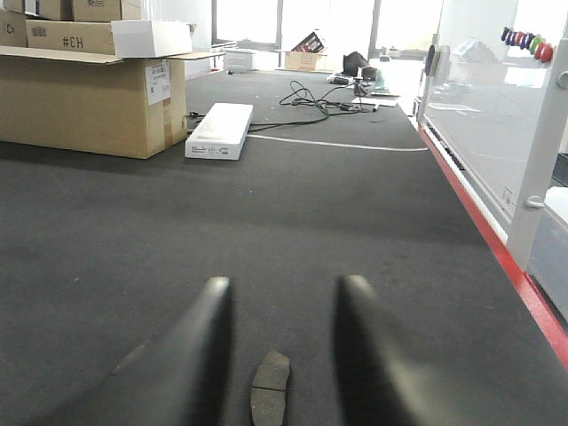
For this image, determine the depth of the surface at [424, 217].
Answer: 86.8 centimeters.
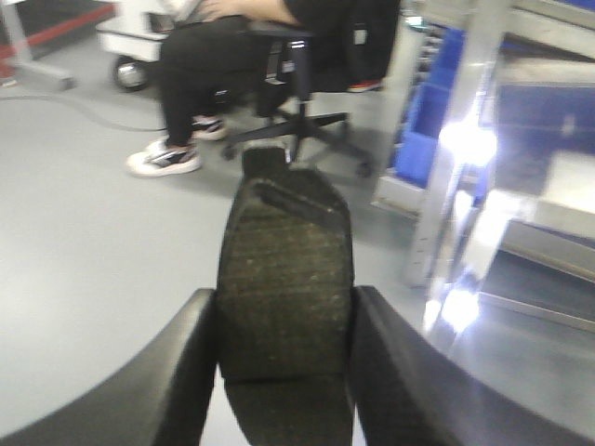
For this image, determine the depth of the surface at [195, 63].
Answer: 158.6 centimeters.
